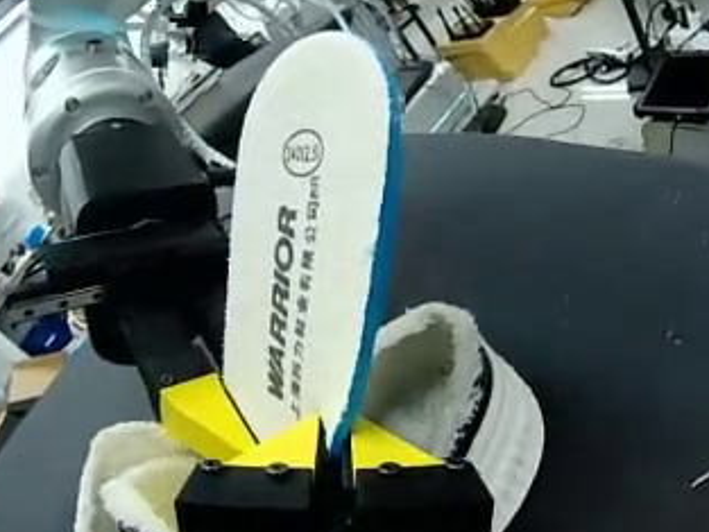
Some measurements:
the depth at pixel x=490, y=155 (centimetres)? Approx. 30.1 centimetres
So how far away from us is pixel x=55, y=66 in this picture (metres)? Approx. 0.232 metres
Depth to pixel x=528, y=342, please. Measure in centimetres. Approx. 19.0 centimetres
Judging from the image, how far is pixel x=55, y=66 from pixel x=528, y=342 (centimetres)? Approx. 30.0 centimetres
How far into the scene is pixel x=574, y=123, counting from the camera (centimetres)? Approx. 153.7 centimetres
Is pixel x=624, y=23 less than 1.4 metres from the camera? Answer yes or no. No
